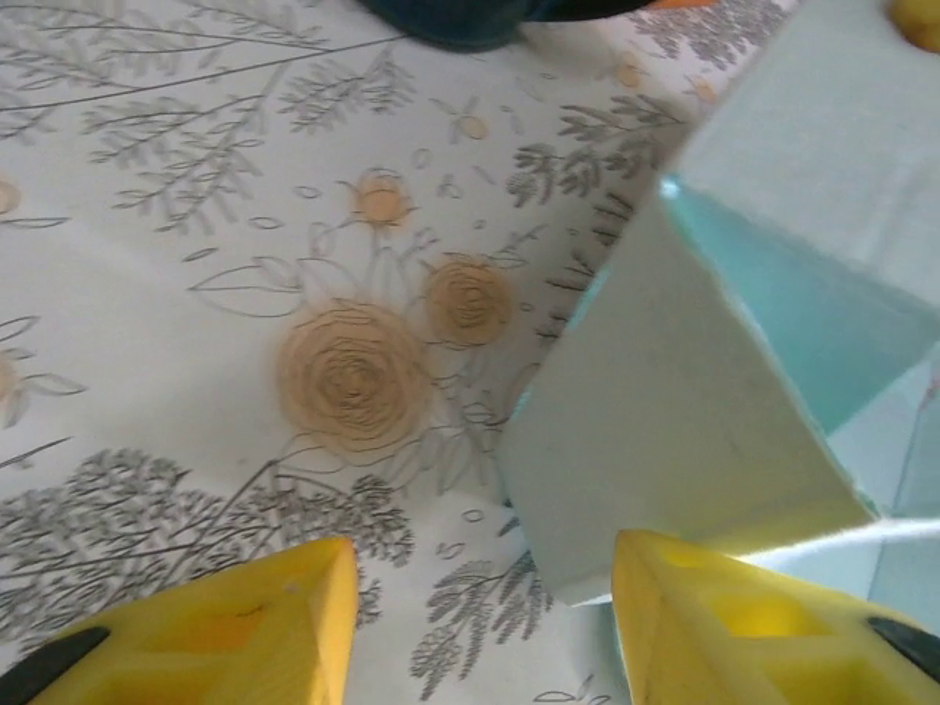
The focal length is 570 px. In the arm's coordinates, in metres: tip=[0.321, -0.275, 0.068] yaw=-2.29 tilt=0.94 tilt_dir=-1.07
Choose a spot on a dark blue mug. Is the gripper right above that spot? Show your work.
Dark blue mug: at (467, 25)
Spot straight below the gripper: (394, 575)
Offset right in the image ≈ 0.010 m
Offset up in the image ≈ 0.169 m
Image right, in the arm's axes = (cos(yaw), sin(yaw)) = (cos(-2.29), sin(-2.29)) = (-0.659, -0.752)
Image up, in the arm's axes = (-sin(yaw), cos(yaw)) = (0.752, -0.659)
Move = offset right × image right + offset up × image up = 0.010 × (-0.659, -0.752) + 0.169 × (0.752, -0.659) = (0.120, -0.119) m
New position = tip + move = (0.321, -0.275) + (0.120, -0.119) = (0.441, -0.394) m
Length of the move = √(0.120² + (-0.119)²) = 0.169 m
Lined up (within 0.02 m)? 0.169 ≥ 0.02, so no
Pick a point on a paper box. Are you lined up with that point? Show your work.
Paper box: at (765, 297)
Spot straight below the gripper: (394, 575)
Offset right in the image ≈ 0.020 m
Offset up in the image ≈ 0.031 m
Image right, in the arm's axes = (cos(yaw), sin(yaw)) = (cos(-2.29), sin(-2.29)) = (-0.659, -0.752)
Image up, in the arm's axes = (-sin(yaw), cos(yaw)) = (0.752, -0.659)
Move = offset right × image right + offset up × image up = 0.020 × (-0.659, -0.752) + 0.031 × (0.752, -0.659) = (0.010, -0.035) m
New position = tip + move = (0.321, -0.275) + (0.010, -0.035) = (0.331, -0.310) m
Length of the move = √(0.010² + (-0.035)²) = 0.036 m
Lined up (within 0.02 m)? 0.036 ≥ 0.02, so no
